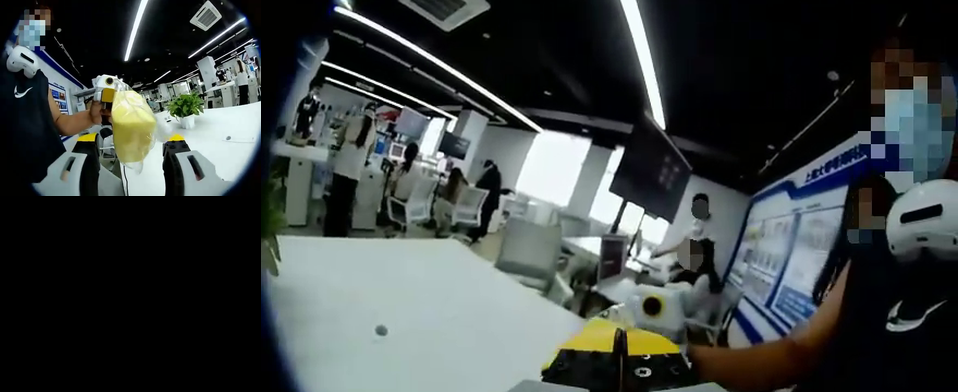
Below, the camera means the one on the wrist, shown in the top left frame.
Is it the point at x=106, y=165 or the potted plant at x=183, y=109 that's farther from the camera?
Answer:
the point at x=106, y=165
Check whether the distance from the camera to the point at x=82, y=97 exceeds 200 inches. Return a boolean.
Answer:
false
Nearer to camera: the point at x=102, y=130, or the point at x=202, y=113?
Answer:
the point at x=202, y=113
distance from camera to the point at x=71, y=147?
Answer:
50.8 inches
If I'm looking through this camera, how far away is the point at x=87, y=105?
Answer:
83.3 inches
How far does the camera sit from the point at x=147, y=160?
Answer:
16.3 inches
Next, the distance between the potted plant at x=183, y=109 and the point at x=202, y=113.
Answer:
20.6 inches
Compute the norm of the vector from the point at x=71, y=147 to the point at x=102, y=130.
Answer:
36.2 inches
